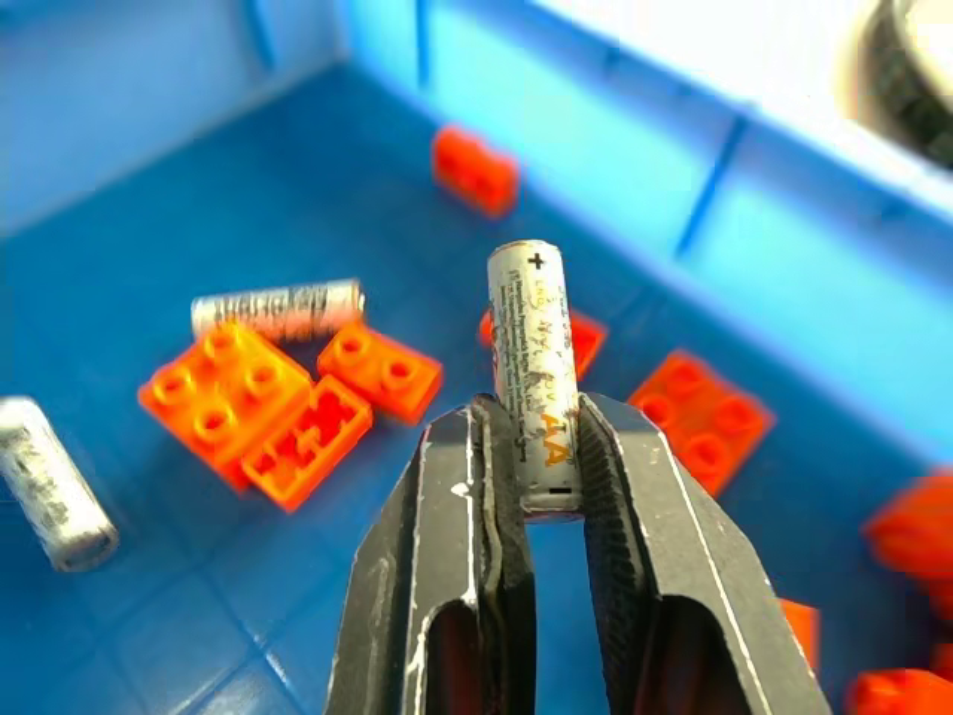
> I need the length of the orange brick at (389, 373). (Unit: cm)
Taking its longest dimension, the orange brick at (389, 373) measures about 3.1 centimeters.
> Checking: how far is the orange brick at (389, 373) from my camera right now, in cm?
The range from the camera to the orange brick at (389, 373) is 15.6 centimeters.
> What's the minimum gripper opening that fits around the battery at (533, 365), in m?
Edge to edge, the battery at (533, 365) spans 0.014 meters.
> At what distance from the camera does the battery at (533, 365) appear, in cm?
The battery at (533, 365) sits 9.8 centimeters from the camera.
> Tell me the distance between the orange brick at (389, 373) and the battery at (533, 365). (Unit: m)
The real-world distance between the orange brick at (389, 373) and the battery at (533, 365) is approximately 0.066 meters.
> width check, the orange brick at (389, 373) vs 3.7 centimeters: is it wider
No.
